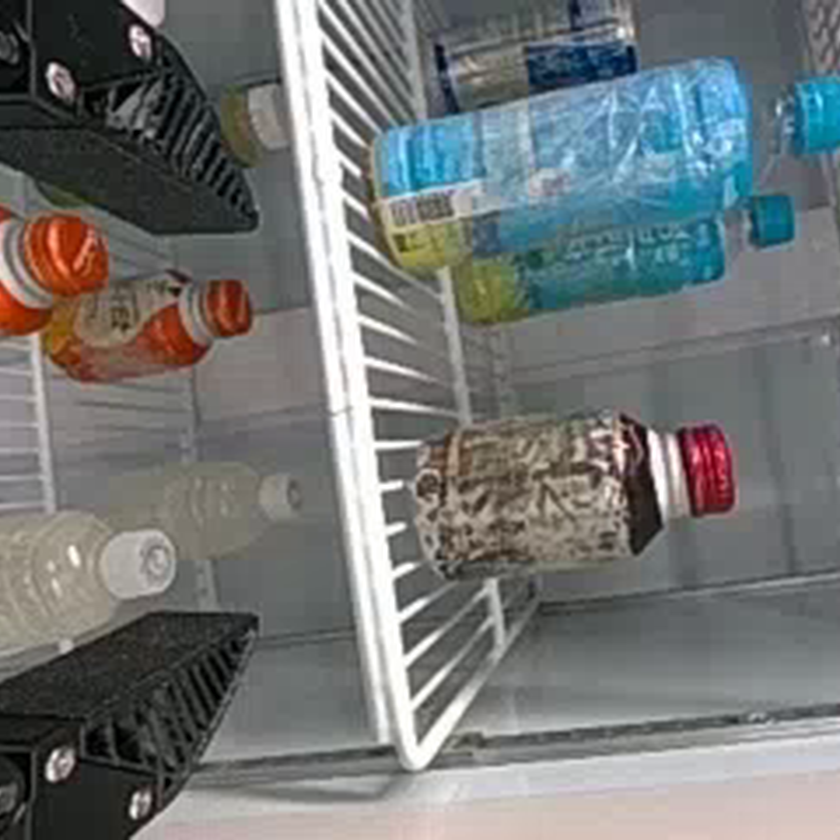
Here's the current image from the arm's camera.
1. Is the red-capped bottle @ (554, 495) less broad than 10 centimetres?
Yes
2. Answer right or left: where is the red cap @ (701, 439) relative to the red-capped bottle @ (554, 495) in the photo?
Right
